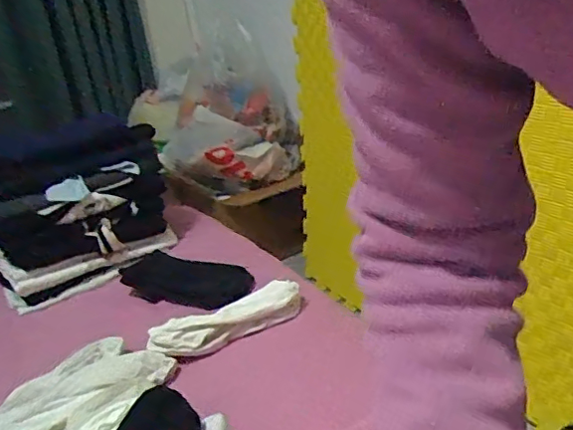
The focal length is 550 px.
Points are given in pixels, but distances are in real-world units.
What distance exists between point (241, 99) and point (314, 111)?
10.73 inches

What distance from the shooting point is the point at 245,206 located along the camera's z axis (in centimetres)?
172.4

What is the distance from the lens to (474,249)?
31.8cm

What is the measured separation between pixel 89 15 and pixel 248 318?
5.680 ft

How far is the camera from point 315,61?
1589mm

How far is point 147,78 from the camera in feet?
7.22

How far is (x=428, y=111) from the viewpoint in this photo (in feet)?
0.89

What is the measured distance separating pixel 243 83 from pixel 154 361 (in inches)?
49.90

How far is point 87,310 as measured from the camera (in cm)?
93.3

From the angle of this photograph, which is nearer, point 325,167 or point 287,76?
point 325,167

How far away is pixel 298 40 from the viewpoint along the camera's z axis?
160.2 centimetres

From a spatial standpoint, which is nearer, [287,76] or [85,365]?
[85,365]

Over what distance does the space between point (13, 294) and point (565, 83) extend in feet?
2.83

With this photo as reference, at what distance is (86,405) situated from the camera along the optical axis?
562 mm

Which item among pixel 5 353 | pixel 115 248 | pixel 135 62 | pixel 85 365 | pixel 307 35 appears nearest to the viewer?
pixel 85 365

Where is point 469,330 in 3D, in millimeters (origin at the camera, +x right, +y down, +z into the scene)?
(98, 62, 298)

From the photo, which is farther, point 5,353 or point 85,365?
point 5,353

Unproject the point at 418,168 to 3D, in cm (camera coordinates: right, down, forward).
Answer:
(6.8, -2.4, 28.8)

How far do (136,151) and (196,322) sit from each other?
1.329ft

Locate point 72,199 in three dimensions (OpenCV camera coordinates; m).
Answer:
(-0.334, -0.024, 0.864)

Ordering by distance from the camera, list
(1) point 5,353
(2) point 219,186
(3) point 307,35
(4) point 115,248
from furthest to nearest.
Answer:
(2) point 219,186 > (3) point 307,35 > (4) point 115,248 > (1) point 5,353

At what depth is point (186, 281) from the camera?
0.87 metres

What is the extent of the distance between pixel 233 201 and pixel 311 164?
0.27 metres
